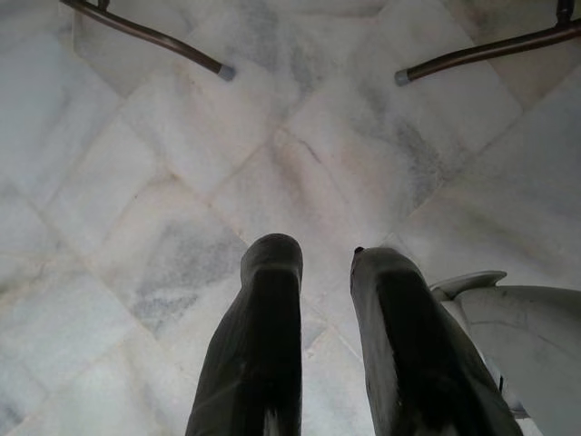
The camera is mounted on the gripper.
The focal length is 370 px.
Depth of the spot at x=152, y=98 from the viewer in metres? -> Approximately 0.715m
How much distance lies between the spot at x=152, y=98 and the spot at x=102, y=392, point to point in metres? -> Approximately 0.565m
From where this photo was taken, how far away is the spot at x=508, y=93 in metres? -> Approximately 0.619m
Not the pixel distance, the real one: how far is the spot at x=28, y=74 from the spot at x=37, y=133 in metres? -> Approximately 0.141m
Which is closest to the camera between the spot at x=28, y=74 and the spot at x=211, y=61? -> The spot at x=211, y=61
